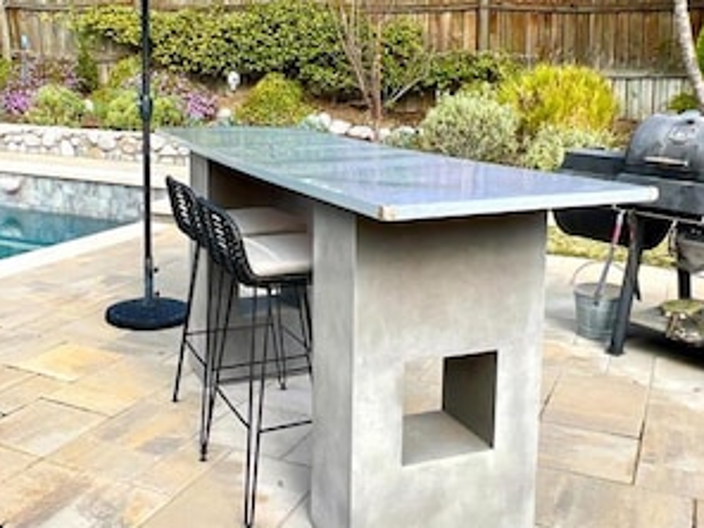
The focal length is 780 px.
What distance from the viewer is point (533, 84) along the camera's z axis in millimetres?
7826

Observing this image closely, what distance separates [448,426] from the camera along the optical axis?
7.76 feet

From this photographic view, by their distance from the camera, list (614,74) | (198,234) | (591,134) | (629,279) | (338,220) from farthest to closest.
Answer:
1. (614,74)
2. (591,134)
3. (629,279)
4. (198,234)
5. (338,220)

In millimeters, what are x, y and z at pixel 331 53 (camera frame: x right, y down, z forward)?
(-256, -2581, 9284)

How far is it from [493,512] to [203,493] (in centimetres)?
88

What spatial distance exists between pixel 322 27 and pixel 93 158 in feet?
10.4

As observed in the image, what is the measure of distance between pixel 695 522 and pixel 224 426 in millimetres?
1575

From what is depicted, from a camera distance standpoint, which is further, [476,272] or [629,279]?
[629,279]

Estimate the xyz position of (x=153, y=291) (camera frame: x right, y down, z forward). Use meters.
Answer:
(-1.09, 0.14, 4.23)

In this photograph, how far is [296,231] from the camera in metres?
2.93

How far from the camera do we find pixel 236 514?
93.8 inches

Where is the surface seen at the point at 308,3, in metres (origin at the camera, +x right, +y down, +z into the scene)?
(-0.56, -3.27, 9.44)

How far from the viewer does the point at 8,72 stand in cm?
1098

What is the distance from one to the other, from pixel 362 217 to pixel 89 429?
1.55 m

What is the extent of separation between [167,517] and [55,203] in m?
6.12

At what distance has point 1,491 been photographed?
96.5 inches

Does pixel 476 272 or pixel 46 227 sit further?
pixel 46 227

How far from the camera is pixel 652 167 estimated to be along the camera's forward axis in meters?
3.44

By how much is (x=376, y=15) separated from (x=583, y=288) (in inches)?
242

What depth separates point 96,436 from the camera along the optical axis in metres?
2.81

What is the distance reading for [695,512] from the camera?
98.8 inches

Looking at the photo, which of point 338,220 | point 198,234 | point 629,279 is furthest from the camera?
point 629,279

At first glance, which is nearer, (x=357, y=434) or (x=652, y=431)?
(x=357, y=434)
